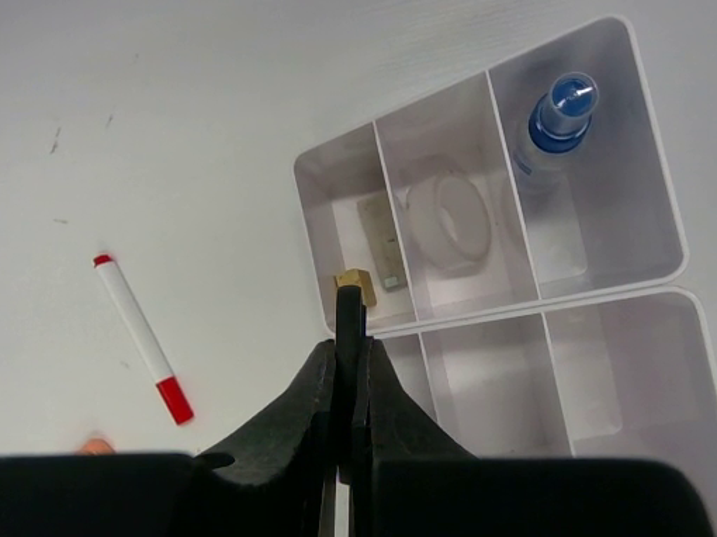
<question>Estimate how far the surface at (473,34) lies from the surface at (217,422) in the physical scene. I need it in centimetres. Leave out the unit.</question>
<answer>28.8</answer>
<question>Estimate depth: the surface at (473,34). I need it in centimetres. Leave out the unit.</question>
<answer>33.1</answer>
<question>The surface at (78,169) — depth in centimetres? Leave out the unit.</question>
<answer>37.6</answer>
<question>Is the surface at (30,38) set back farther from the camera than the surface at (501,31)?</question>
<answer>yes</answer>
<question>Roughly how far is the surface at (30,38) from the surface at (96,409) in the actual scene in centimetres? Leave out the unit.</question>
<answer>25.7</answer>
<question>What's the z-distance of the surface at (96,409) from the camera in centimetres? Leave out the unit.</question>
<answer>37.1</answer>
